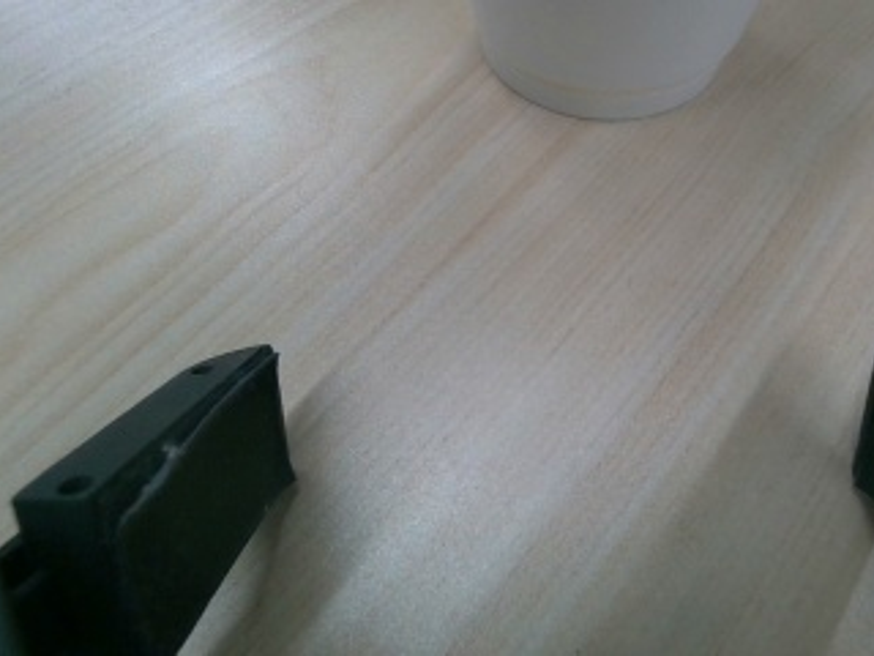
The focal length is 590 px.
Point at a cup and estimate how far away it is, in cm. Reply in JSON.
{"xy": [602, 58], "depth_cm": 11.8}
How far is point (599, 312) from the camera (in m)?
0.11
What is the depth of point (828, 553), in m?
0.09
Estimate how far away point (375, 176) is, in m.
0.13
